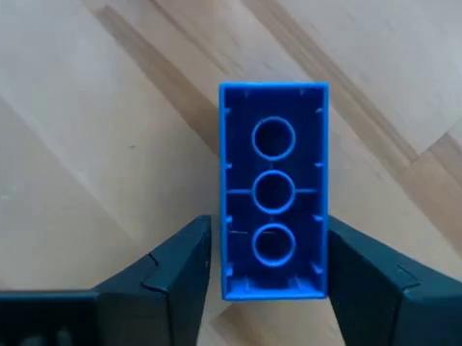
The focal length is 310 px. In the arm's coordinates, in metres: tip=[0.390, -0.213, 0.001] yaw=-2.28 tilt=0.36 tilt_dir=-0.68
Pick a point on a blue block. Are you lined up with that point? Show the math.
Blue block: at (273, 189)
Going straight down, the gripper lands at: (268, 227)
Offset right in the image: about 0.000 m
Offset up in the image: about 0.013 m
Image right, in the arm's axes = (cos(yaw), sin(yaw)) = (cos(-2.28), sin(-2.28)) = (-0.651, -0.759)
Image up, in the arm's axes = (-sin(yaw), cos(yaw)) = (0.759, -0.651)
Move = offset right * image right + offset up * image up = 0.000 * (-0.651, -0.759) + 0.013 * (0.759, -0.651) = (0.010, -0.008) m
Goal = tip + move = (0.390, -0.213) + (0.010, -0.008) = (0.400, -0.221) m
Distance to move = sqrt(0.010^2 + (-0.008)^2) = 0.013 m
Lined up (within 0.02 m)? 0.013 < 0.02, so yes
